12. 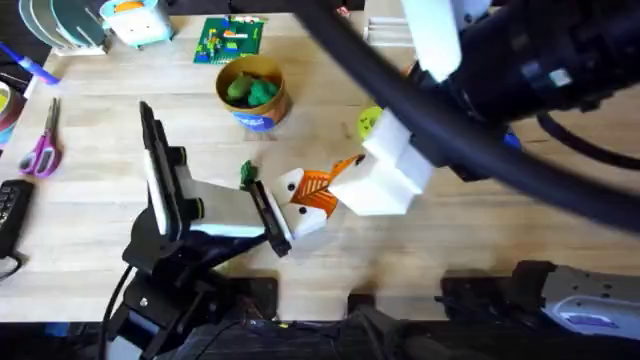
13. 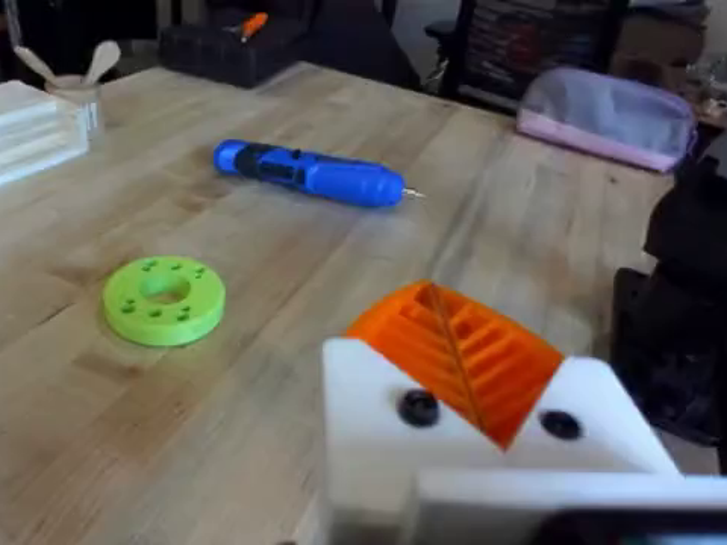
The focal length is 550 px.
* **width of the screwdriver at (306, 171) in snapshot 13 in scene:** 4.3 centimeters
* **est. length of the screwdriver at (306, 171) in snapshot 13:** 20.6 centimeters
